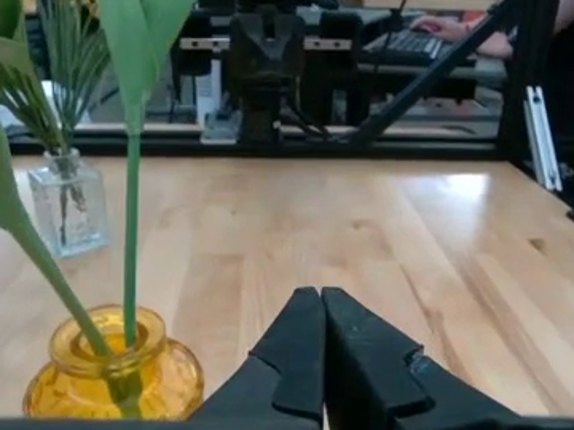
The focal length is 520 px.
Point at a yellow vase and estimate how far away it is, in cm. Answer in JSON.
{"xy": [134, 384], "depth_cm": 20.3}
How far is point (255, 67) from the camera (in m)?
0.481
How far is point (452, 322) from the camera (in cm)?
38.8
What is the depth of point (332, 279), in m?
0.440
